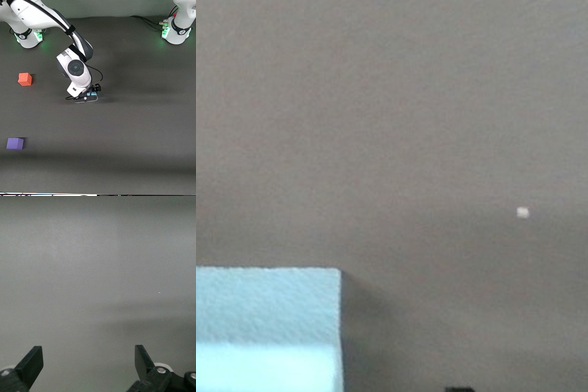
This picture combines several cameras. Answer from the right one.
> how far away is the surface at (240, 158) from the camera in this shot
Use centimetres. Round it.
19 centimetres
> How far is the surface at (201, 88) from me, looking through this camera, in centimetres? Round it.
19 centimetres
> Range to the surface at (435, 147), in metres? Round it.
0.20 metres
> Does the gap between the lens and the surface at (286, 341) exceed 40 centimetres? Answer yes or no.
no
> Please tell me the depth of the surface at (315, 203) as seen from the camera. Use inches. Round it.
8 inches
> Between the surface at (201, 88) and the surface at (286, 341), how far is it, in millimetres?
90 millimetres
